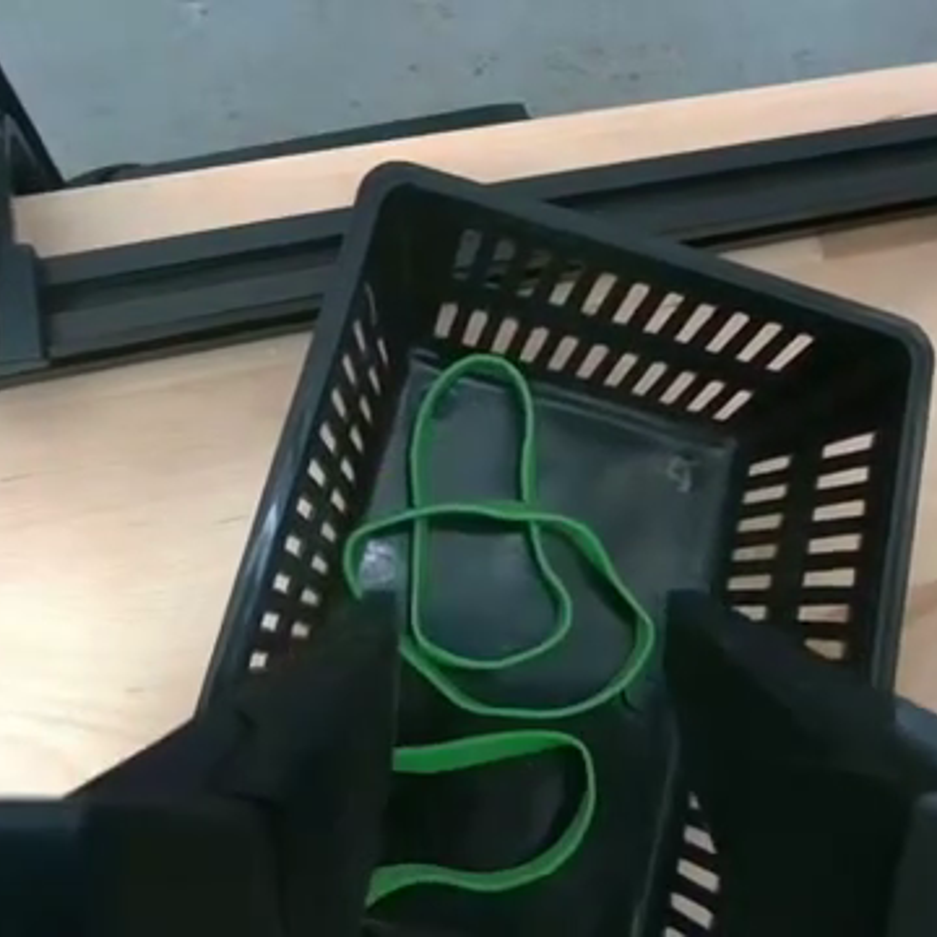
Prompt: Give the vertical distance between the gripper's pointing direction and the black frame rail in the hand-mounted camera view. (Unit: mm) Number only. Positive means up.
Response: +27

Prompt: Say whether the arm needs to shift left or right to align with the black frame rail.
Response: left

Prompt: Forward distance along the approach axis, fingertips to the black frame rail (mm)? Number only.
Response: 70

